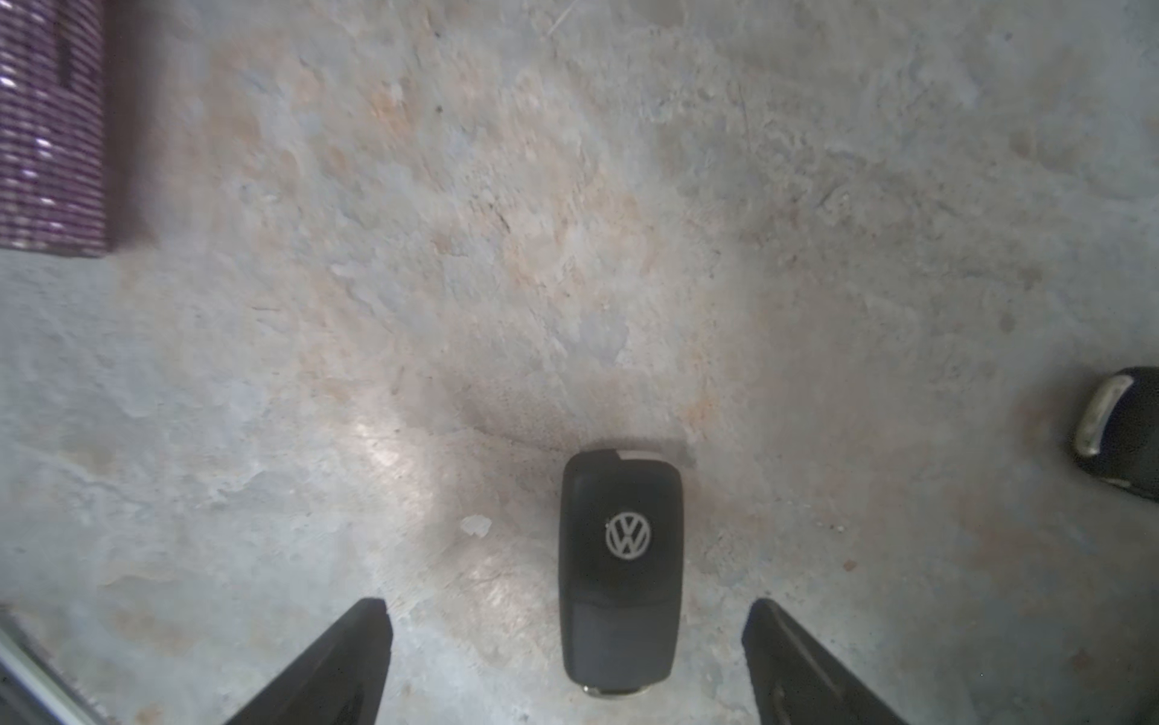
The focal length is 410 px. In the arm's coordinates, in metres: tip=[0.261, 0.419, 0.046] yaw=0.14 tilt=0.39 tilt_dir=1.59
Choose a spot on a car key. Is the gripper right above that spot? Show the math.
Car key: pixel (620, 574)
Where the gripper would land: (564, 571)
Error right in the image ≈ 0.015 m
Error up in the image ≈ 0.000 m
Image right, in the arm's axes = (cos(yaw), sin(yaw)) = (cos(0.14), sin(0.14)) = (0.990, 0.140)
Image up, in the arm's axes = (-sin(yaw), cos(yaw)) = (-0.140, 0.990)
Move = error right × image right + error up × image up = 0.015 × (0.990, 0.140) + 0.000 × (-0.140, 0.990) = (0.015, 0.002) m
New position = tip + move = (0.261, 0.419) + (0.015, 0.002) = (0.276, 0.421) m
Distance to move = √(0.015² + 0.002²) = 0.015 m
Lined up (within 0.02 m)? 0.015 < 0.02, so yes
